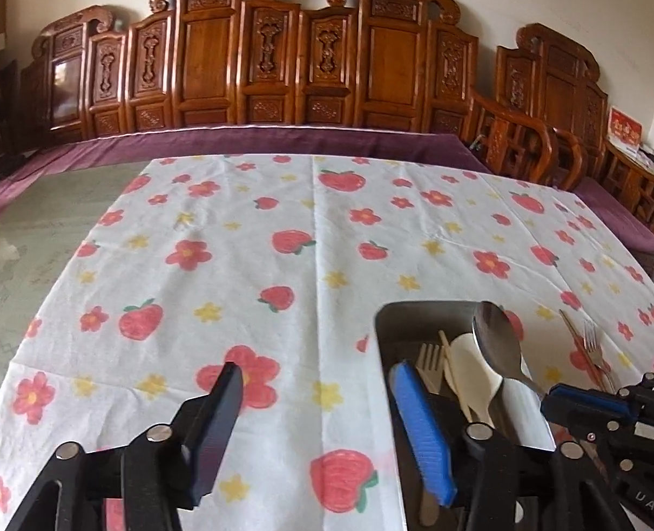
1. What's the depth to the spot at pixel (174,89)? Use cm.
Seen from the camera, the spot at pixel (174,89) lies at a depth of 108.8 centimeters.
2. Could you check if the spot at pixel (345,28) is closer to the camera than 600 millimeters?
nope
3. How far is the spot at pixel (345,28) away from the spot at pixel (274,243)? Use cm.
From the spot at pixel (345,28) to the spot at pixel (274,243) it is 108.1 centimeters.
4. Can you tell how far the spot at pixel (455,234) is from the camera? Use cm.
The distance from the camera to the spot at pixel (455,234) is 45.5 centimeters.
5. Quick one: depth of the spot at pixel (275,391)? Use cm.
Looking through the camera, the spot at pixel (275,391) is about 25.5 centimeters away.
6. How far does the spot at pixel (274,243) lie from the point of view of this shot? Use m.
From the viewpoint of this photo, the spot at pixel (274,243) is 0.405 meters away.
